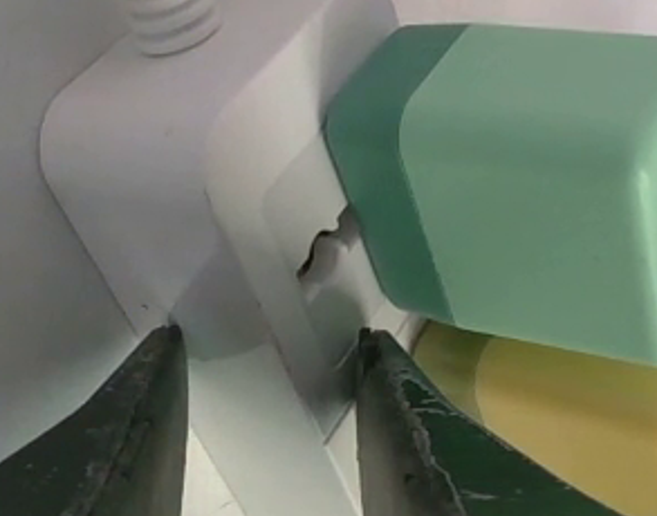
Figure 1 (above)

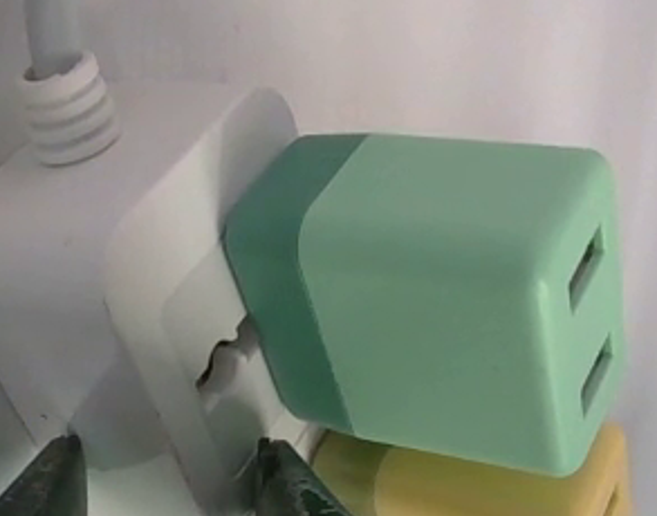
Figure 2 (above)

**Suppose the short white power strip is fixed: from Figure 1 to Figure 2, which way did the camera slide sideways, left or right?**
right

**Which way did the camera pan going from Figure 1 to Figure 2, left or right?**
right

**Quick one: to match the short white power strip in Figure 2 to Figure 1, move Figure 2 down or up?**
up

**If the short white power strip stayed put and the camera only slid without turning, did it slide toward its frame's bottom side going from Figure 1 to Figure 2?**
no

